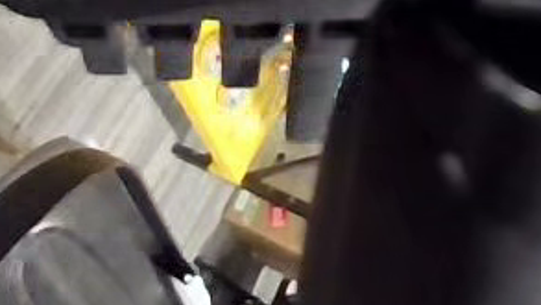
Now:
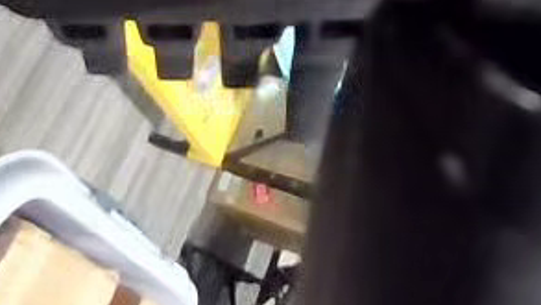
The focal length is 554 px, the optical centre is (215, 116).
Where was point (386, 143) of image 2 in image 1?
on the gripper
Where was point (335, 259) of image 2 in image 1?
on the gripper
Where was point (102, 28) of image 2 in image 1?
on the gripper
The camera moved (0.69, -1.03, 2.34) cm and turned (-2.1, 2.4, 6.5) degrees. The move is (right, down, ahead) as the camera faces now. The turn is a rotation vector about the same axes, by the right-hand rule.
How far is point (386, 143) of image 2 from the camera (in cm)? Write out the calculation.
Match in image 1: it moves with the camera, so can't triangulate
Estimated depth ≈ 5.3 cm
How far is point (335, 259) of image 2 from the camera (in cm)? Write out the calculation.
Match in image 1: it moves with the camera, so can't triangulate
Estimated depth ≈ 6.1 cm
